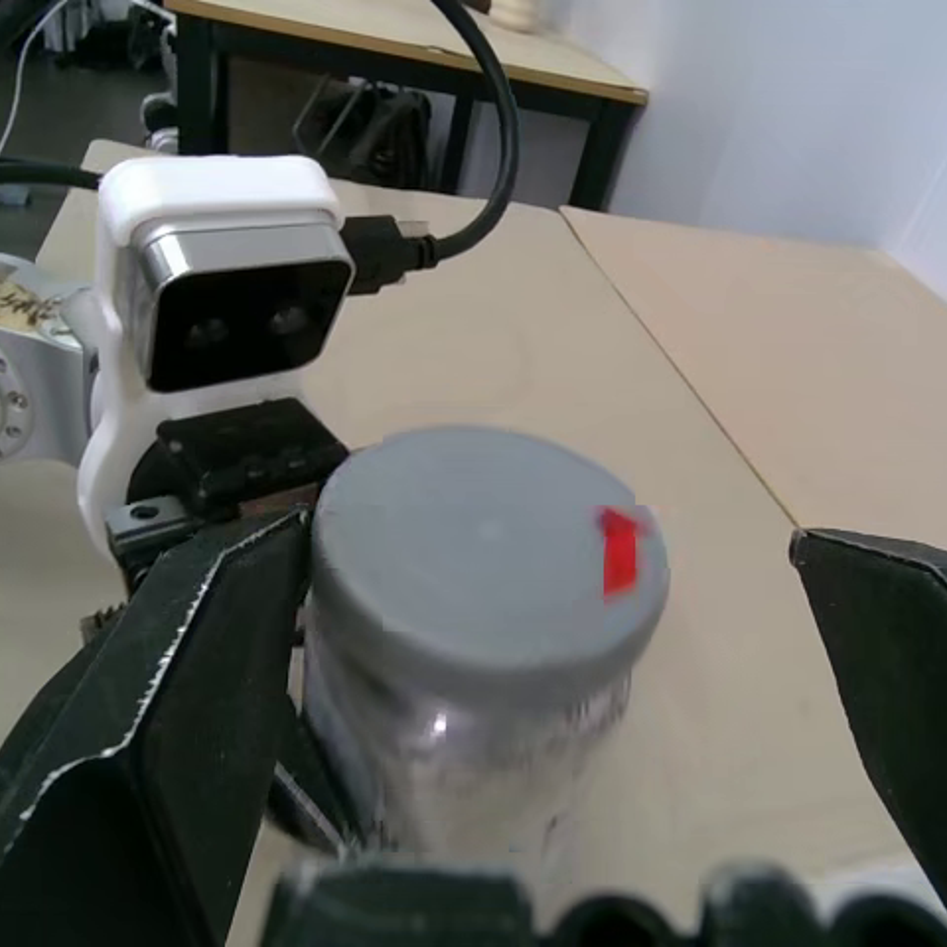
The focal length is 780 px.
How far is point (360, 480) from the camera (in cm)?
10.9
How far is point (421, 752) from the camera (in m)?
0.10
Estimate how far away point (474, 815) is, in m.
0.11
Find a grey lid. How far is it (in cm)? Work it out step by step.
Position in the image: (472, 545)
Edge pixels: (314, 558), (667, 573)
Span in the image = √((667 − 314)² + (573 − 558)²) = 353 px
Actual span ≈ 4.9 cm
Distance = focal length × actual span ÷ span in the image = 780 × 4.9 ÷ 353 = 10.8 cm
